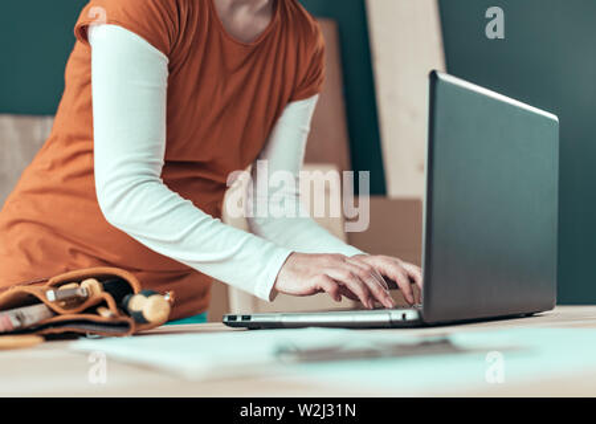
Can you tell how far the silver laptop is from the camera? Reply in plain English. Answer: The picture puts the silver laptop at a depth of 1.149 m.
